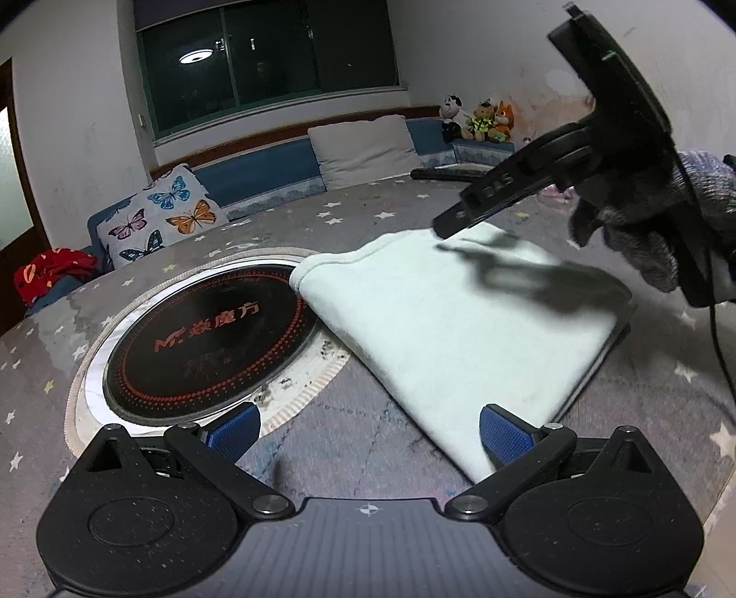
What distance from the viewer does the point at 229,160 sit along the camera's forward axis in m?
1.595

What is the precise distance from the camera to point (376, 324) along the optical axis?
0.694 feet

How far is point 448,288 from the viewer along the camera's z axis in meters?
0.227

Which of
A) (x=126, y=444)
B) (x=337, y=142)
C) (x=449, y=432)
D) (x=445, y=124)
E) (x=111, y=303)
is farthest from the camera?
(x=445, y=124)

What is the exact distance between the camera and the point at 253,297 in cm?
32.8

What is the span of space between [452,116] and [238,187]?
1.456m

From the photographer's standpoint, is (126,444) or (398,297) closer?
(126,444)

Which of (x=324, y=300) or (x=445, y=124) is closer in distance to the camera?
(x=324, y=300)

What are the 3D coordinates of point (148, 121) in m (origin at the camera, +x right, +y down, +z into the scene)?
(-1.583, -1.433, 1.726)

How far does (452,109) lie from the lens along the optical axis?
1.907m

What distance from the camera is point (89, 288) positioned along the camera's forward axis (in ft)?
1.507

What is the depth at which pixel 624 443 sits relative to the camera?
0.074 metres

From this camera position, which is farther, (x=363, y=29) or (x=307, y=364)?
(x=363, y=29)

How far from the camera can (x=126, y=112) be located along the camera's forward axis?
125.9 centimetres

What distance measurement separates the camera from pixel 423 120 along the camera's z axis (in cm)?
187.5

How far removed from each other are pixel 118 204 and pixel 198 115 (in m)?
1.086

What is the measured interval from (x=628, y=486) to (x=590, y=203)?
180mm

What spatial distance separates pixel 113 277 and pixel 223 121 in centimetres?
210.0

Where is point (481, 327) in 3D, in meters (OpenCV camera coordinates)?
(0.065, 0.003, 0.196)

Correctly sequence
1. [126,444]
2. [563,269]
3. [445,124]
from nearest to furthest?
[126,444], [563,269], [445,124]

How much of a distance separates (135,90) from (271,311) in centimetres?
230.0

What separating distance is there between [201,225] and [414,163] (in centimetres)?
120.2

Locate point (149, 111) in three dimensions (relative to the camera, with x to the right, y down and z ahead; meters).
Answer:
(-1.640, -1.562, 1.757)
